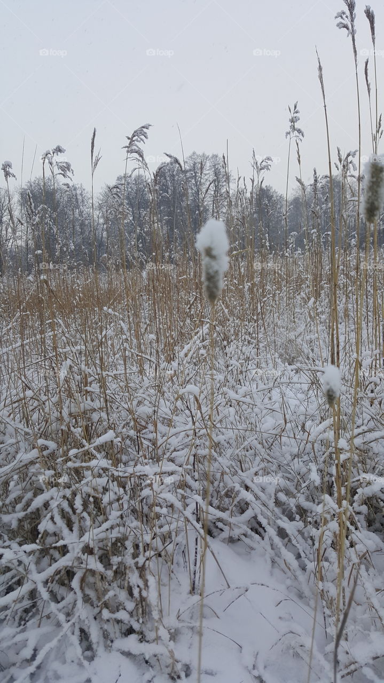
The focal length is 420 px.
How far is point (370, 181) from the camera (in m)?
0.758
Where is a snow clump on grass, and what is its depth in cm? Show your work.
Location: (213, 256)
Endpoints: (212, 217), (213, 302)
Size in the image = √((213 - 212)² + (302 - 217)²) = 85 px
Real size ≈ 13.0 cm
Depth = focal length × real size / size in the image = 420 × 13.0 / 85 = 64.2 cm
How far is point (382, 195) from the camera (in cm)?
75.5
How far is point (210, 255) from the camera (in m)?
0.644
